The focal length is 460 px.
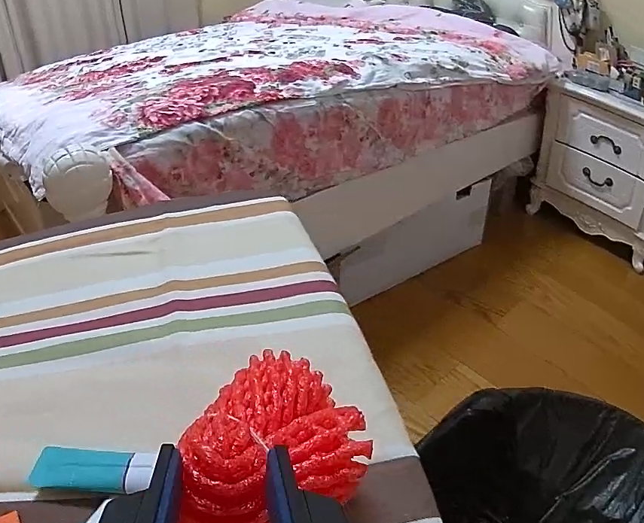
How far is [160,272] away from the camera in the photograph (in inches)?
11.54

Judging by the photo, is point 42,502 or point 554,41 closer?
point 42,502

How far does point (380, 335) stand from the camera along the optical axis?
46.22 inches

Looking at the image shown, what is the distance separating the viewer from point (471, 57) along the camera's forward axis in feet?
4.000

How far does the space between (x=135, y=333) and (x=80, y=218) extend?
38.8 centimetres

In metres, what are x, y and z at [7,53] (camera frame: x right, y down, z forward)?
(-1.722, -1.341, 2.084)

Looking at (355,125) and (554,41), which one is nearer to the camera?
(355,125)

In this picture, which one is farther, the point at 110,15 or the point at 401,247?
the point at 110,15

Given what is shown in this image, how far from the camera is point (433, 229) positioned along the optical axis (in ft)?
4.359

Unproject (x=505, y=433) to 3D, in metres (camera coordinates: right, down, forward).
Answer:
(0.139, 0.117, 0.305)

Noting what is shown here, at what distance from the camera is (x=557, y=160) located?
1583mm

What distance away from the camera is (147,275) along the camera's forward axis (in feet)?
0.952

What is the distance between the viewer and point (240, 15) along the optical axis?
2.296 metres

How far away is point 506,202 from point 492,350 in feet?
2.511

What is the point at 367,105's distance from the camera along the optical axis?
2.976 feet

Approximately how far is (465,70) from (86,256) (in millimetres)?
1124

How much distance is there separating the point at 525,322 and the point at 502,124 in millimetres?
614

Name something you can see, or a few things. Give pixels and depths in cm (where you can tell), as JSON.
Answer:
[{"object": "bed", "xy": [285, 85], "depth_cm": 80.7}, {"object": "white nightstand", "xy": [608, 168]}, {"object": "red foam fruit net", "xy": [256, 460]}]
